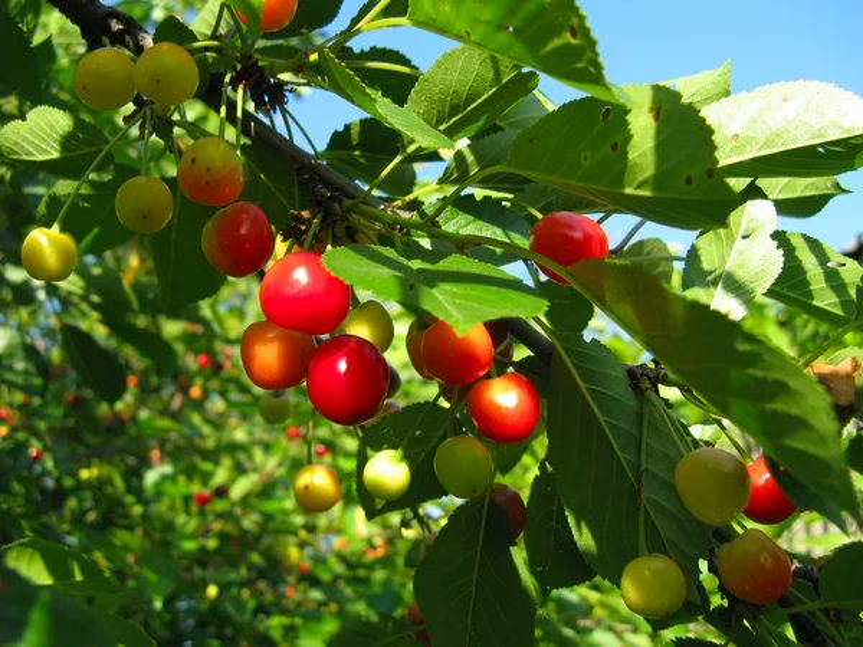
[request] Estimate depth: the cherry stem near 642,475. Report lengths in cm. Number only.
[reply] 27.5
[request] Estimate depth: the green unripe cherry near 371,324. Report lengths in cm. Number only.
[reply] 28.4
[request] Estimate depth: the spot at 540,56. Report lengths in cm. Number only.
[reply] 24.2
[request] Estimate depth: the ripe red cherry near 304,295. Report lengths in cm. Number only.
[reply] 25.2
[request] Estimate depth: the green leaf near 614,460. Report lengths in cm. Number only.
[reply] 27.9
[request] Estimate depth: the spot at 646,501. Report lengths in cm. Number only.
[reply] 27.5
